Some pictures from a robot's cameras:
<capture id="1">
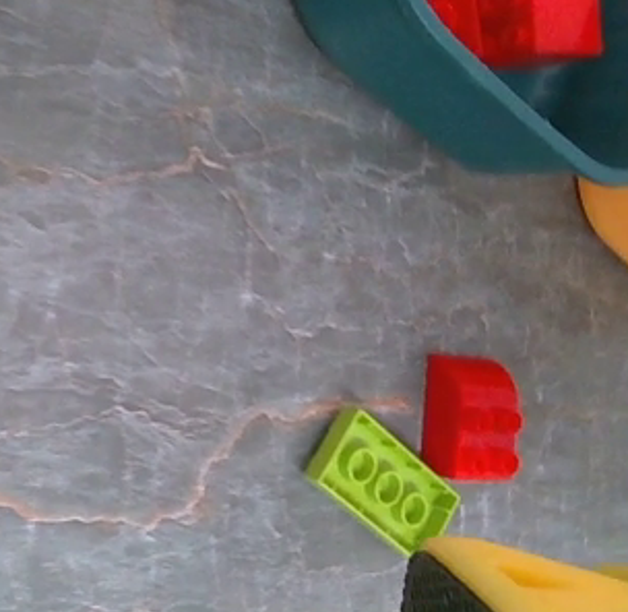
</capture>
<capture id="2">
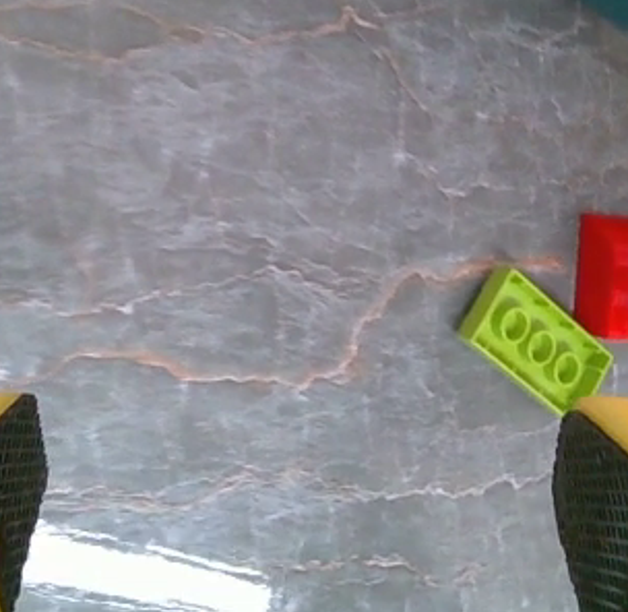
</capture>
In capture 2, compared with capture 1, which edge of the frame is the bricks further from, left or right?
Left
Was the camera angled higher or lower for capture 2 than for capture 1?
Lower
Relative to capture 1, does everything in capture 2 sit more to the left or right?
Right
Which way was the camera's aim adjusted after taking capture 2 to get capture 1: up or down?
Up
